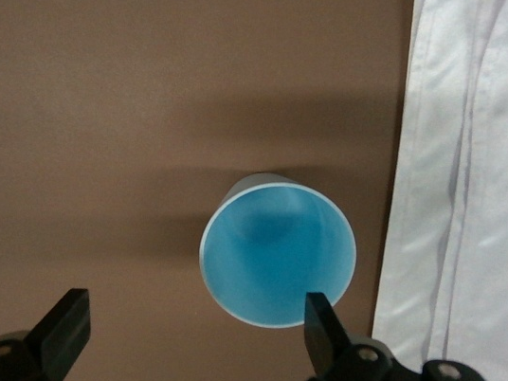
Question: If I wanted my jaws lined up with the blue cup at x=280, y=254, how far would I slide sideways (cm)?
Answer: Roughly 5.1 cm to the right for the blue cup at x=280, y=254.

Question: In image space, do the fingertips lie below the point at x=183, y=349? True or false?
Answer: False.

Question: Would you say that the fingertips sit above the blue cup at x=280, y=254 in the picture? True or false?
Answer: False.

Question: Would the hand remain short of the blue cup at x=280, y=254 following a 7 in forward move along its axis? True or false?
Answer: False.

